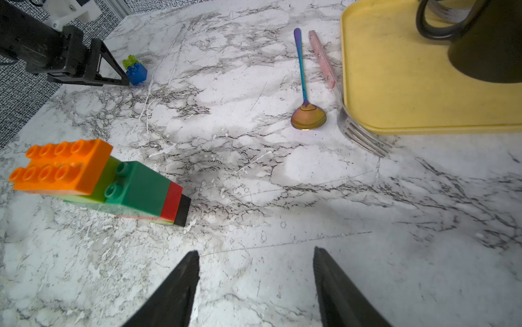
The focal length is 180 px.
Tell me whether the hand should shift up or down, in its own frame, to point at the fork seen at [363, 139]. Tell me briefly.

Shift up.

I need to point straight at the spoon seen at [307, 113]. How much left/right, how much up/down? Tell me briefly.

You'd go 60mm to the right and 37mm up.

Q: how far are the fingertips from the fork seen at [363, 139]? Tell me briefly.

Close to 159mm.

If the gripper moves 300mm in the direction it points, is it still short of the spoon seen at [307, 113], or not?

No

